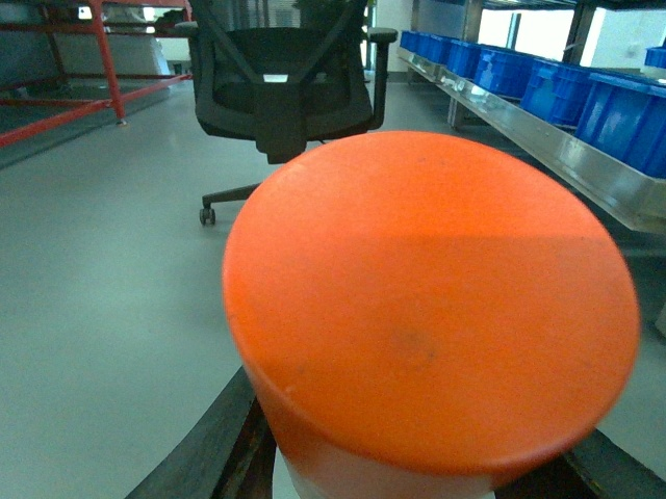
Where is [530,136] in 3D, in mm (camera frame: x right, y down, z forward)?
(580, -377, 1273)

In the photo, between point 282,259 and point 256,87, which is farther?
point 256,87

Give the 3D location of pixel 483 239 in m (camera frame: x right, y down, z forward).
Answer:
(0.024, -0.003, 0.070)

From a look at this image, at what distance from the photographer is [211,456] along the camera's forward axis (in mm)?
65

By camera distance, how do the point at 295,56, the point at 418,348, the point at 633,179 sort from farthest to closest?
the point at 295,56
the point at 633,179
the point at 418,348

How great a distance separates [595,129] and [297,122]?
2.399 ft

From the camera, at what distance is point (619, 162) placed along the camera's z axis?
878 millimetres

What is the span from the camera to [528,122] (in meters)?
1.293

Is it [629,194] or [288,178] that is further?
[629,194]

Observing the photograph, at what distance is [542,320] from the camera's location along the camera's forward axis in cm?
6.3

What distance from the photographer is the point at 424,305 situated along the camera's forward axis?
0.211 ft

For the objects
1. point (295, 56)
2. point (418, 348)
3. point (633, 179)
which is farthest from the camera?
point (295, 56)

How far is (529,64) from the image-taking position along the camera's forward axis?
5.099 ft

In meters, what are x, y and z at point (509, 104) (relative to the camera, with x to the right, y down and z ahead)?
(0.581, -0.535, 1.430)

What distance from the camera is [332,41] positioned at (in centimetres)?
98.2

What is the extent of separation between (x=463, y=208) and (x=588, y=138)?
1.178 metres

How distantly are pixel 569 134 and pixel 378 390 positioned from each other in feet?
4.361

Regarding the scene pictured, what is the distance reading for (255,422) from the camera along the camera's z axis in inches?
2.89

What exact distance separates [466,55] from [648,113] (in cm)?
132.7

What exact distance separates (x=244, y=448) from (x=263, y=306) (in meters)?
0.025

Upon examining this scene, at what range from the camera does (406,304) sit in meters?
0.065

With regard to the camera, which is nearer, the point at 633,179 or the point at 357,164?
the point at 357,164

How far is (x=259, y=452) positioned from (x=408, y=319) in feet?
0.123
